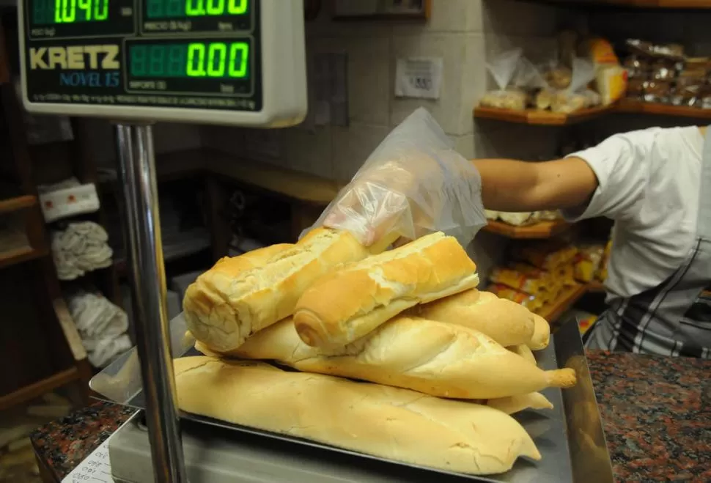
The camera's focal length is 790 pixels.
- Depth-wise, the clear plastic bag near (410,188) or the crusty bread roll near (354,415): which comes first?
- The crusty bread roll.
